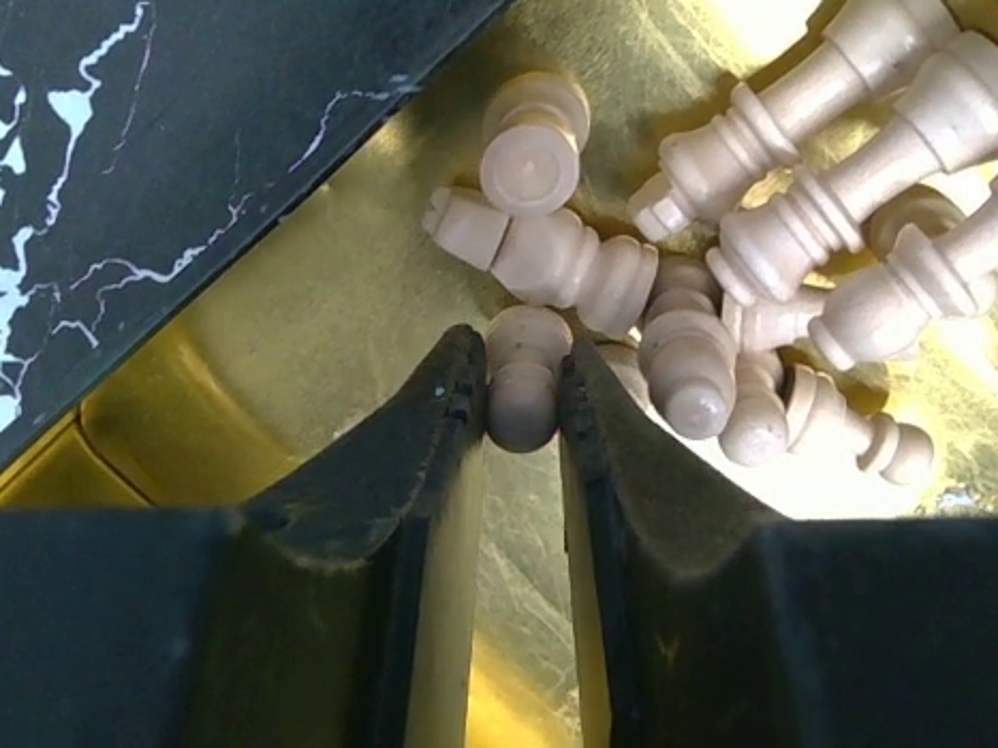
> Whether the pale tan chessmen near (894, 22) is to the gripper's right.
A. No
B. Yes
B. Yes
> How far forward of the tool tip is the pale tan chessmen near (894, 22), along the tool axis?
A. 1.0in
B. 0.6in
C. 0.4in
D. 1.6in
A. 1.0in
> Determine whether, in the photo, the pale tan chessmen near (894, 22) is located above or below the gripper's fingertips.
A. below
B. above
B. above
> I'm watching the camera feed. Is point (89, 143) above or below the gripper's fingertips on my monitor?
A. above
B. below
A. above
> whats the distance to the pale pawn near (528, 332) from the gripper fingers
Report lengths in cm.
0.6cm
